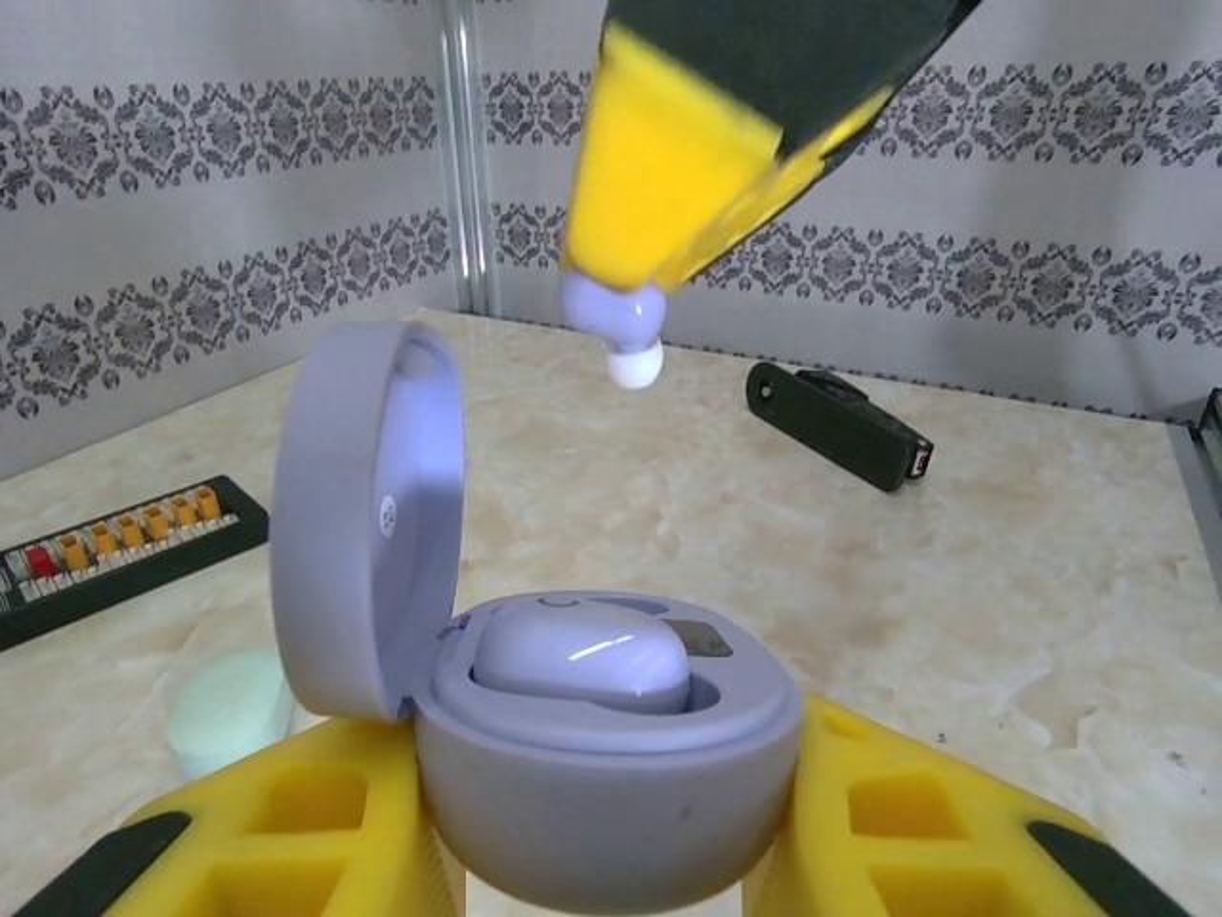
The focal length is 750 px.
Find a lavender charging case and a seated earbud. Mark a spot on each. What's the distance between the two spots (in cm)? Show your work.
Lavender charging case: at (583, 807), depth ~ 5.9 cm
Seated earbud: at (617, 658), depth ~ 6.8 cm
Gap in the image plane ~ 1.0 cm
Depth gap = 6.8 - 5.9 = 0.9 cm
Distance = sqrt(gap in the image plane**2 + depth gap**2) = sqrt(1.0**2 + 0.9**2) = 1.3 cm
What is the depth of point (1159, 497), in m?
0.46
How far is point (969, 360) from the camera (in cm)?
68.3
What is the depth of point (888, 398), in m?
0.60
